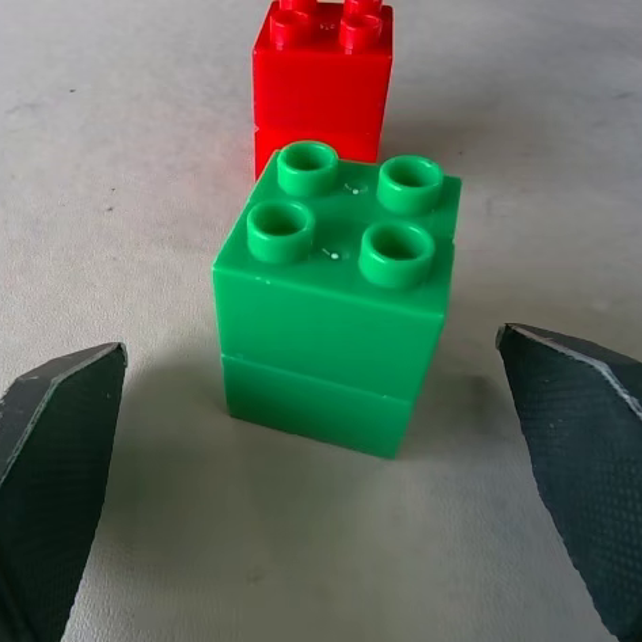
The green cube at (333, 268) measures 0.031 m across.
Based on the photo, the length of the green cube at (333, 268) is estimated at 0.047 m.
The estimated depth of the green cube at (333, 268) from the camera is 0.072 m.
